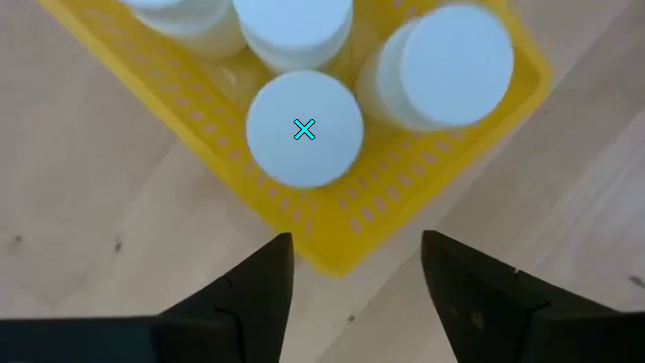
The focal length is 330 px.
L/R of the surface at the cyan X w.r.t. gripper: Left.
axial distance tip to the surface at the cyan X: 0.3 inches.
